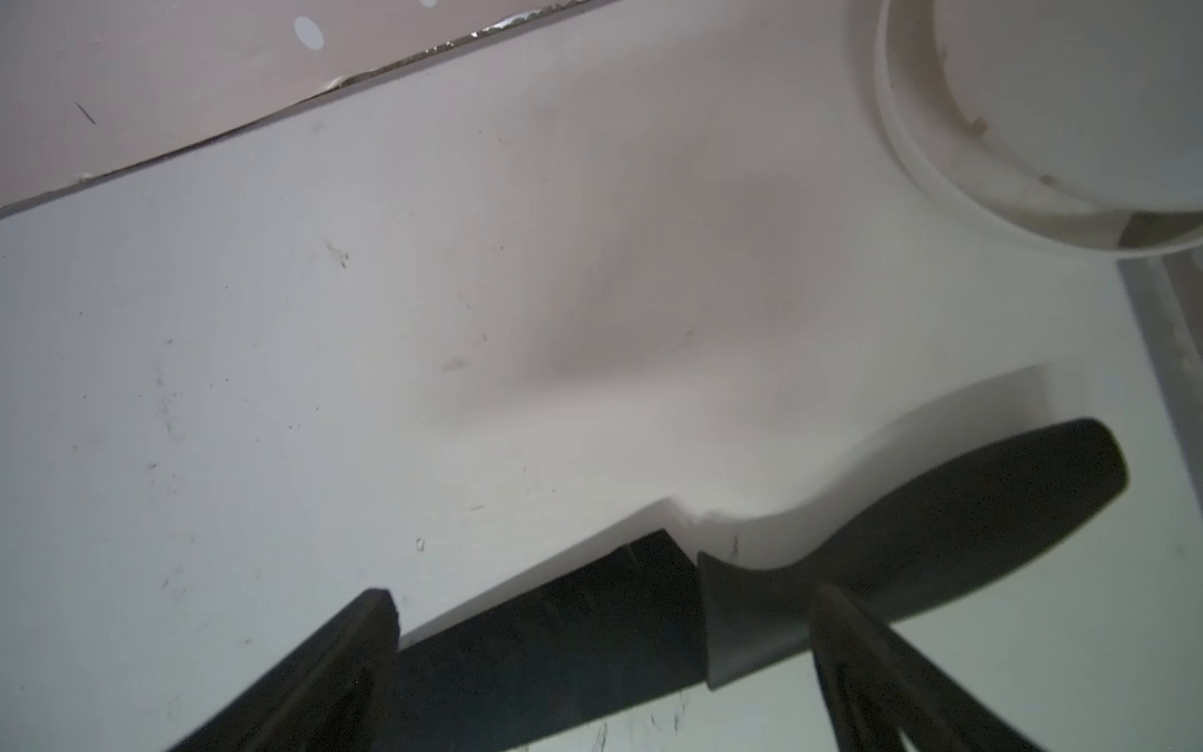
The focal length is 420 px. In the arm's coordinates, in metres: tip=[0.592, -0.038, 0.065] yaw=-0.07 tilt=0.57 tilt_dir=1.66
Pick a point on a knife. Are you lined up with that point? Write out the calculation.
Knife: pixel (645, 625)
Spot straight below the gripper: (614, 550)
Gap right in the image ≈ 0.011 m
Gap up in the image ≈ -0.022 m
Image right, in the arm's axes = (cos(yaw), sin(yaw)) = (cos(-0.07), sin(-0.07)) = (0.998, -0.070)
Image up, in the arm's axes = (-sin(yaw), cos(yaw)) = (0.070, 0.998)
Move = gap right × image right + gap up × image up = 0.011 × (0.998, -0.070) + (-0.022) × (0.070, 0.998) = (0.009, -0.023) m
Target = tip + move = (0.592, -0.038) + (0.009, -0.023) = (0.601, -0.061) m
Length of the move = √(0.009² + (-0.023)²) = 0.025 m
Lined up (within 0.02 m)? 0.025 ≥ 0.02, so no
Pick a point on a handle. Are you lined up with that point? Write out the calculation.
Handle: pixel (987, 510)
Spot straight below the gripper: (614, 550)
Gap right in the image ≈ 0.105 m
Gap up in the image ≈ 0.019 m
Image right, in the arm's axes = (cos(yaw), sin(yaw)) = (cos(-0.07), sin(-0.07)) = (0.998, -0.070)
Image up, in the arm's axes = (-sin(yaw), cos(yaw)) = (0.070, 0.998)
Move = gap right × image right + gap up × image up = 0.105 × (0.998, -0.070) + 0.019 × (0.070, 0.998) = (0.106, 0.012) m
Target = tip + move = (0.592, -0.038) + (0.106, 0.012) = (0.698, -0.026) m
Length of the move = √(0.106² + 0.012²) = 0.107 m
Lined up (within 0.02 m)? 0.107 ≥ 0.02, so no
